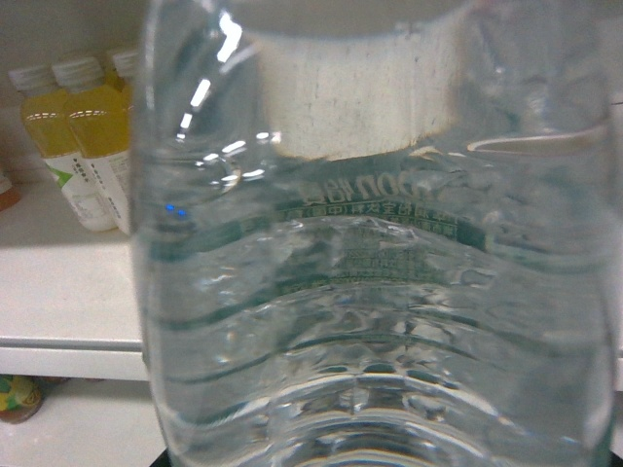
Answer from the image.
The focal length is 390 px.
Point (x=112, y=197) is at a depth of 41 cm.
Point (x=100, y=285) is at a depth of 38 cm.
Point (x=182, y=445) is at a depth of 19 cm.
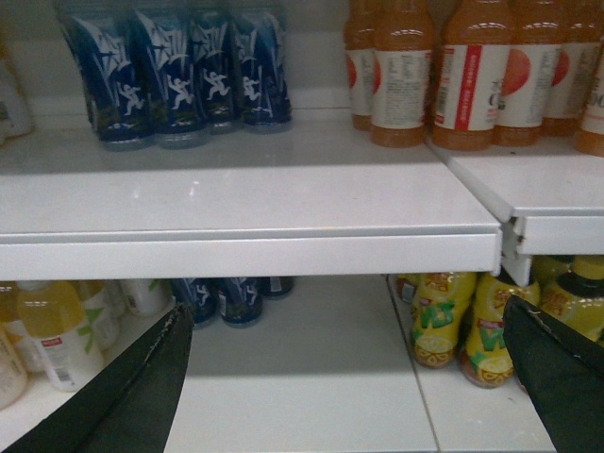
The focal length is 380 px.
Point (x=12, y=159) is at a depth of 46 cm.
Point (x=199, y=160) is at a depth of 43 cm.
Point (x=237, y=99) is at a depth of 52 cm.
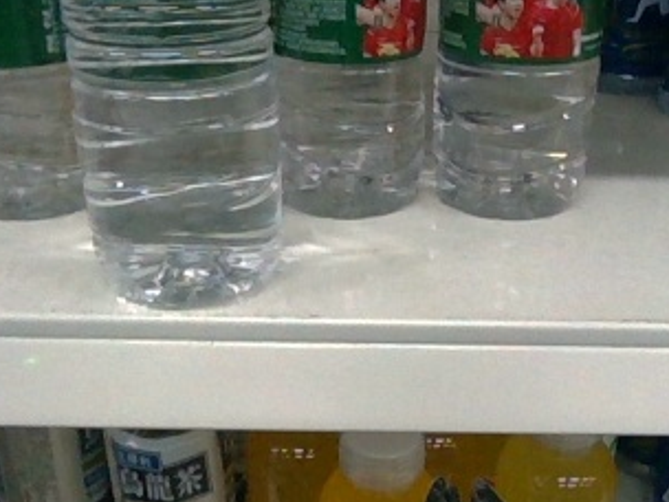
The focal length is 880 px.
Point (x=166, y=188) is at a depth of 27 cm.
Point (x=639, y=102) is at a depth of 52 cm.
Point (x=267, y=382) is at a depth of 28 cm.
